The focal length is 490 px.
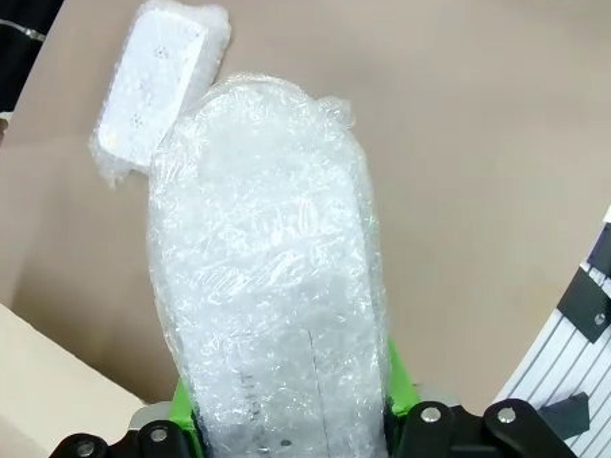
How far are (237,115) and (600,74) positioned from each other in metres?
0.441

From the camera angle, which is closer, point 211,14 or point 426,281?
point 211,14

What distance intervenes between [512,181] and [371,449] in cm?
36.7

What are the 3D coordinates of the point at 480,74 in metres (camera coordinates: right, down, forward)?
(0.163, -0.140, 0.415)

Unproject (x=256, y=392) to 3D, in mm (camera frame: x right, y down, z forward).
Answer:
(-11, 39, 112)

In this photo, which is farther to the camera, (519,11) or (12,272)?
(12,272)

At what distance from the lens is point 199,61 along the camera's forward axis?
15.60 inches

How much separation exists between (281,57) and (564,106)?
27.2 centimetres

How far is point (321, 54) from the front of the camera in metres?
0.428

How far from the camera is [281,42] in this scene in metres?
0.431

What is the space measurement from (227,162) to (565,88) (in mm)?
419

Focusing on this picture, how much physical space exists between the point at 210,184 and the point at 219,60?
0.357 m

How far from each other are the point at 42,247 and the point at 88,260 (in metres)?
0.062

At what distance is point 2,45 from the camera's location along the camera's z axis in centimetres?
46.2

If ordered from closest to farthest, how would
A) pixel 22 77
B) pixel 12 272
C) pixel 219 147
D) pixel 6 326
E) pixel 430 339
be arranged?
1. pixel 219 147
2. pixel 6 326
3. pixel 430 339
4. pixel 12 272
5. pixel 22 77

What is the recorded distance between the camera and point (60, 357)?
0.379m

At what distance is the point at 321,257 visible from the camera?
0.355 ft

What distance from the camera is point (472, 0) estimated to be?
0.406m

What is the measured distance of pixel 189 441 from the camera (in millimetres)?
108

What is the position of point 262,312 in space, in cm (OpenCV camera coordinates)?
(-0.9, 1.9, 10.9)

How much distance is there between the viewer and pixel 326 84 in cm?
43.2

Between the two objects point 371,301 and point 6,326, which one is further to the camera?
point 6,326

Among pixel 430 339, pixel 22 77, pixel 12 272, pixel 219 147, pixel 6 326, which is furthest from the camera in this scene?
pixel 22 77
